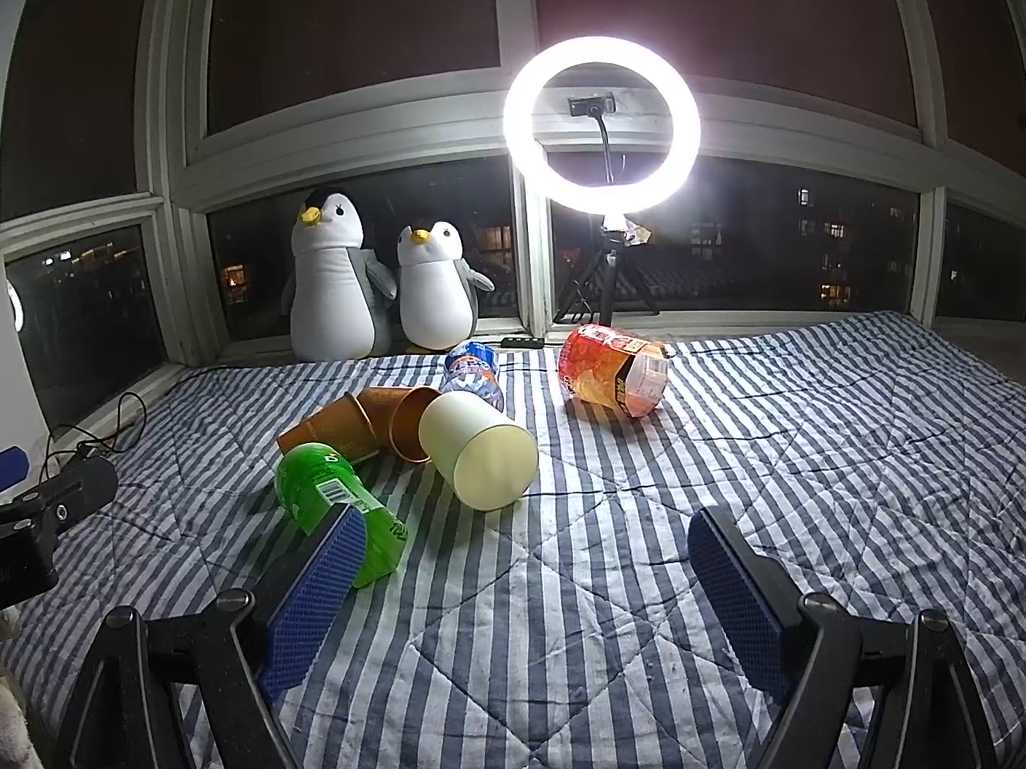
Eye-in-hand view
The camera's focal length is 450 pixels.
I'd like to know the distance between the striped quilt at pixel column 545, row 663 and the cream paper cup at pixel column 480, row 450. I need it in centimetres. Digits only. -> 16.1
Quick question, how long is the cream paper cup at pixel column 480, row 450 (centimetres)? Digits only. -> 11.1
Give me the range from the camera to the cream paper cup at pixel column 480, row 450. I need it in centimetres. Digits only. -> 32.7
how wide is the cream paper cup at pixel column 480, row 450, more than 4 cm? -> yes
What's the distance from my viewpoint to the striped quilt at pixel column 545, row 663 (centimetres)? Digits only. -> 21.6
